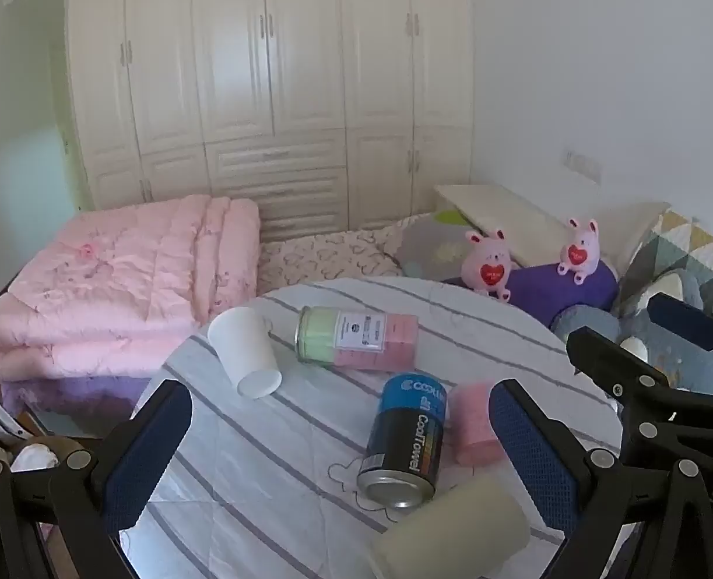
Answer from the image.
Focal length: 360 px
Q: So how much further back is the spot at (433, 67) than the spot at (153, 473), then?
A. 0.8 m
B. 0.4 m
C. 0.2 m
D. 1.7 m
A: D.
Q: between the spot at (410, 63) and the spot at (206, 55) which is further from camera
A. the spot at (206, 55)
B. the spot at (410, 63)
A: B.
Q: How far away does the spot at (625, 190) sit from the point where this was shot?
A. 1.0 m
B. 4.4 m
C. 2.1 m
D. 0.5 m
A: A.
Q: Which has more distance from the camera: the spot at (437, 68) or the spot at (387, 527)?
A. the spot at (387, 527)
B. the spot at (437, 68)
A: B.
